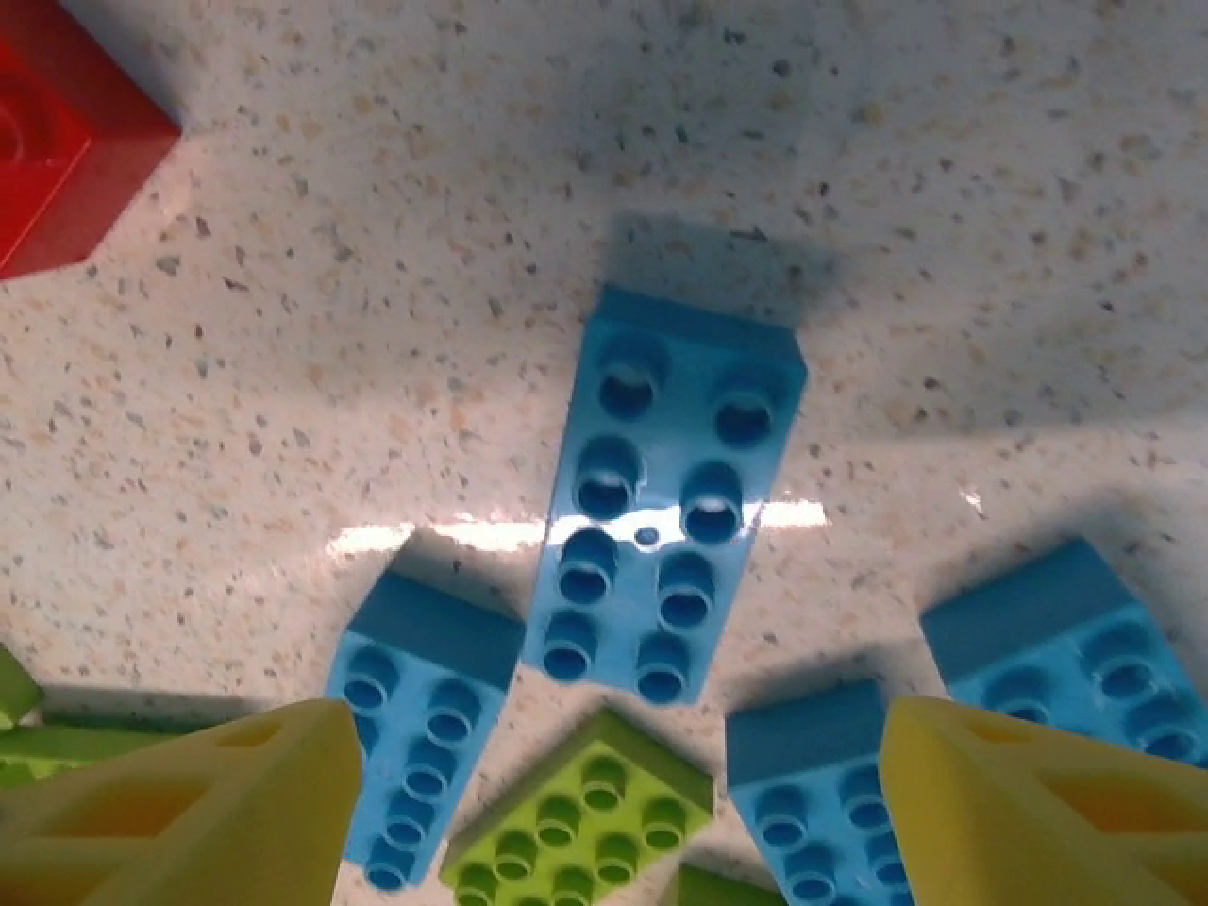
To grasp the long blue brick at pixel (661, 491), the gripper must open about 3 cm.
Physically, the long blue brick at pixel (661, 491) is about 7 cm in length.
A string stretched from the green brick at pixel (576, 822) to the shorter blue brick at pixel (416, 727) would measure 4 cm.
In terms of distance to the camera, between the long blue brick at pixel (661, 491) and the shorter blue brick at pixel (416, 727) the larger belongs to the shorter blue brick.
Measured from the camera, the green brick at pixel (576, 822) is 16 cm away.
